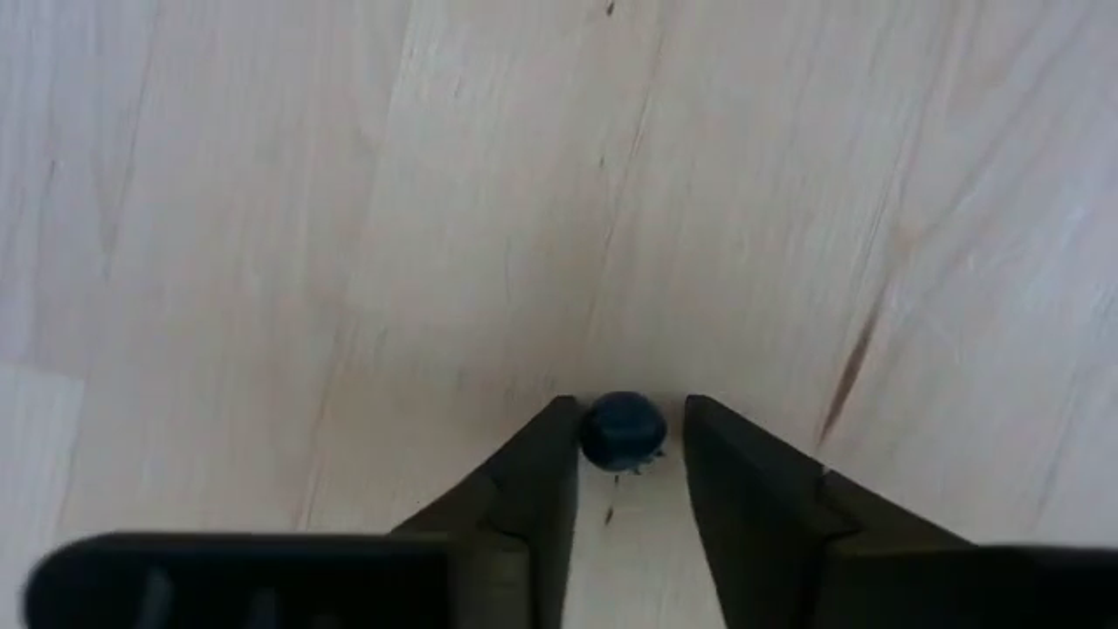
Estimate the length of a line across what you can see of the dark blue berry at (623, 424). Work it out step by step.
True size ≈ 1.4 cm
Opposite edges: (623, 392), (623, 472)
Apparent size = 472 - 392 = 80 px
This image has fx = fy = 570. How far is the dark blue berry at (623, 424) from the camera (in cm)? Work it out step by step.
Distance = focal length × true size / apparent size = 570 × 1.4 / 80 = 10.0 cm
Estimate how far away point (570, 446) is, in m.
0.091
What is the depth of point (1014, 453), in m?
0.108
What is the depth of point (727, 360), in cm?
10.5
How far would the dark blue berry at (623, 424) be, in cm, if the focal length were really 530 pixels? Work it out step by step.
Distance = focal length × true size / apparent size = 530 × 1.4 / 80 = 9.3 cm
